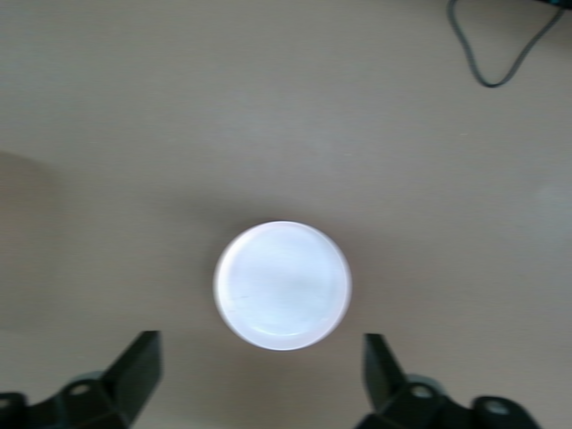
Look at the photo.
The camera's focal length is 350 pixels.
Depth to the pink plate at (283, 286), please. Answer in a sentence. The pink plate at (283, 286) sits about 48.9 cm away.
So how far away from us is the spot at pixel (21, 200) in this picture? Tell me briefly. Roughly 48.4 cm from the viewpoint.
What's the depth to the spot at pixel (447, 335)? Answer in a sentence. It's roughly 50.1 cm from the lens.
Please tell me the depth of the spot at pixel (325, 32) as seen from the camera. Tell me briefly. 45.6 cm or so.
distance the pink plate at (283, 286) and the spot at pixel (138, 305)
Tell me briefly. 21.3 cm
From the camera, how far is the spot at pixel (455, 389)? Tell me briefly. Approximately 50.9 cm.
